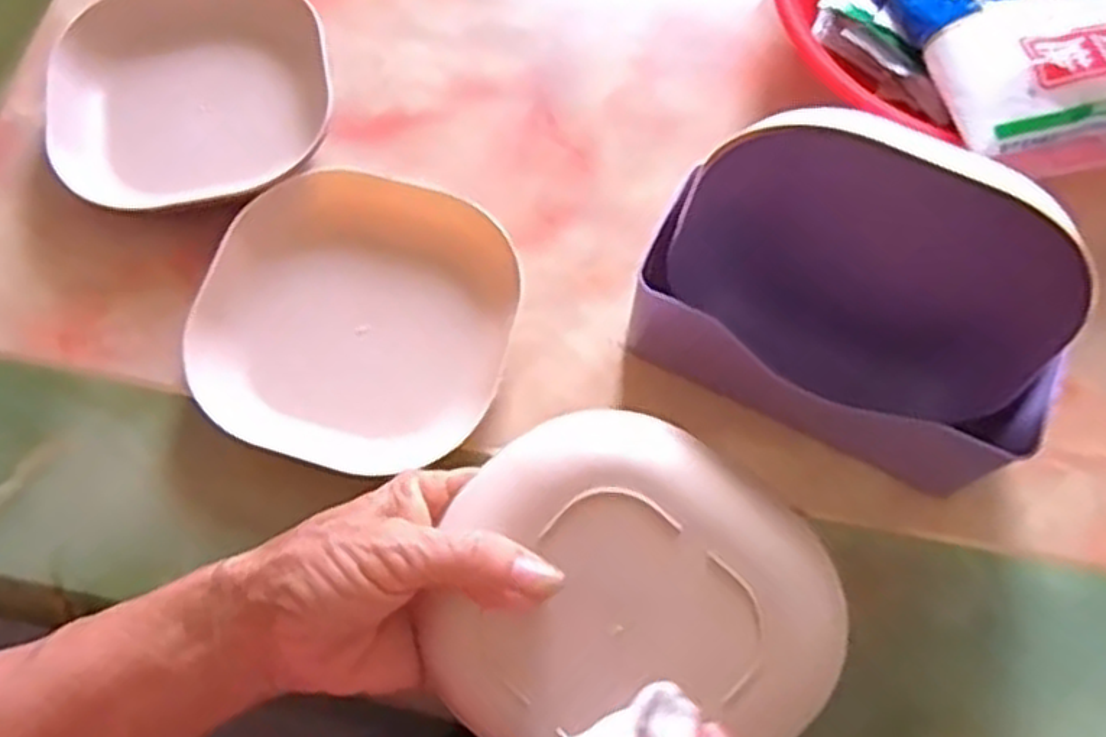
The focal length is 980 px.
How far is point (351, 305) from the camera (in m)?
0.407
